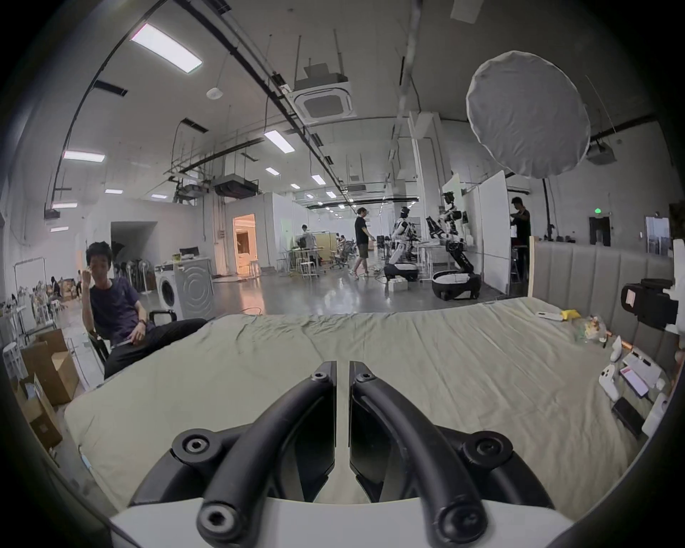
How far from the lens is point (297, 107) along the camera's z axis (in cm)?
261.0

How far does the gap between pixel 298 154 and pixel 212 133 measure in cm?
313.3

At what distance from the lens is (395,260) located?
4129 mm

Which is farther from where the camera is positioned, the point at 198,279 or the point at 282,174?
the point at 282,174

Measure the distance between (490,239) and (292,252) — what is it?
5944 mm

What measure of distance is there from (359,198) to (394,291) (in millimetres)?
5368

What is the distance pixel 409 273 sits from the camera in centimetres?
395.3

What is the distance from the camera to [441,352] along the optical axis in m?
0.606

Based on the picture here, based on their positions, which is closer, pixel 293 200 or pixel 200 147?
pixel 200 147

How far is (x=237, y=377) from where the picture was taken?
0.523 m

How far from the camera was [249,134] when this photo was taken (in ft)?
14.876

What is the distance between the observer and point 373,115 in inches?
195.25

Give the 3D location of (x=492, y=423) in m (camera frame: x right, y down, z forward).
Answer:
(0.318, 0.315, 0.274)

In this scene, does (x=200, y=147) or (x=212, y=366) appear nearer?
(x=212, y=366)

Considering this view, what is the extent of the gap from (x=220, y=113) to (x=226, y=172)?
2631 millimetres

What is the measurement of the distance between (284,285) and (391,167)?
598.6 cm

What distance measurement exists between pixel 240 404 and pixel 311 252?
5971 millimetres

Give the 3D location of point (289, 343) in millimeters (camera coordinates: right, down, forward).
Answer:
(-214, 273, 764)

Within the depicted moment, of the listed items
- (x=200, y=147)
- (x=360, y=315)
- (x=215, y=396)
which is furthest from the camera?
(x=200, y=147)

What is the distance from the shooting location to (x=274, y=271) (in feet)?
23.012

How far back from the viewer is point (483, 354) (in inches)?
20.97

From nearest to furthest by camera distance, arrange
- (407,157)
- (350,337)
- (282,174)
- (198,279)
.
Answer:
(350,337) → (198,279) → (407,157) → (282,174)

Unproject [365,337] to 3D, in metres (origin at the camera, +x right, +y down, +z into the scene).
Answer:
(0.092, 0.251, 0.784)
